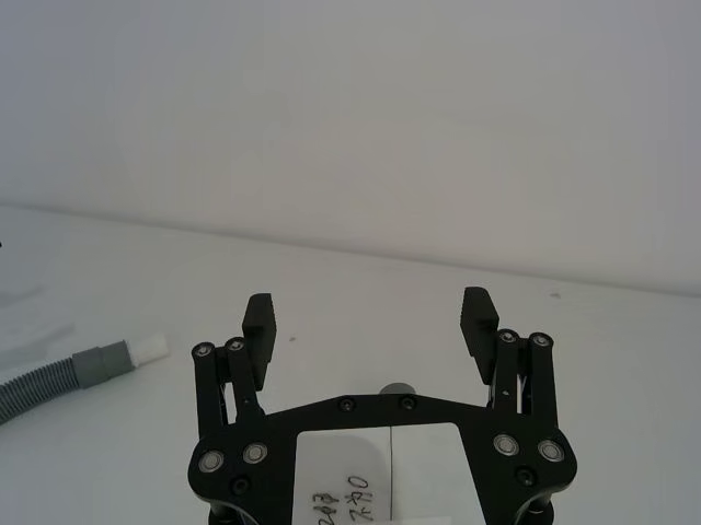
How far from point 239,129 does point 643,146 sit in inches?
17.06

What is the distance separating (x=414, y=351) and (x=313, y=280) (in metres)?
0.152

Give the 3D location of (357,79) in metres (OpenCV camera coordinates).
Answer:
(0.005, -0.190, 0.444)

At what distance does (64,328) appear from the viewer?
0.416 metres

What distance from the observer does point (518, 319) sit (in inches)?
17.64

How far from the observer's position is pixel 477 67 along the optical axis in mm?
418

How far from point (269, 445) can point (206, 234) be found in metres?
0.492

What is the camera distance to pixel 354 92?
0.452m

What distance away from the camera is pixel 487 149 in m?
0.459

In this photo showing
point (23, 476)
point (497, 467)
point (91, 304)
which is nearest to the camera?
point (497, 467)

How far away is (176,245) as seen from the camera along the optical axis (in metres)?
0.546

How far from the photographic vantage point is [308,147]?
0.496 meters

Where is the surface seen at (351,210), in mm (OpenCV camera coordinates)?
(-2, -64, 532)

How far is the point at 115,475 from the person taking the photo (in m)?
0.298

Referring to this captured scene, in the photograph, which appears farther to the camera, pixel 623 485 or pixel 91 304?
pixel 91 304

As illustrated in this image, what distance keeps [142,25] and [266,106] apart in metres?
0.151

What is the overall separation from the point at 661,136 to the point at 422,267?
0.916 ft

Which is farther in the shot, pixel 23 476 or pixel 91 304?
pixel 91 304

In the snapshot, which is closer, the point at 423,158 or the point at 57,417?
the point at 57,417

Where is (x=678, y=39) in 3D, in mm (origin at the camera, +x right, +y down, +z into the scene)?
(290, -198, 380)

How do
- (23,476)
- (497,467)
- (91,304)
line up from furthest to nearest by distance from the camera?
1. (91,304)
2. (23,476)
3. (497,467)

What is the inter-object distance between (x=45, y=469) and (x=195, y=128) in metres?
0.371

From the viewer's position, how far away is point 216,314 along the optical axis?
1.451 feet
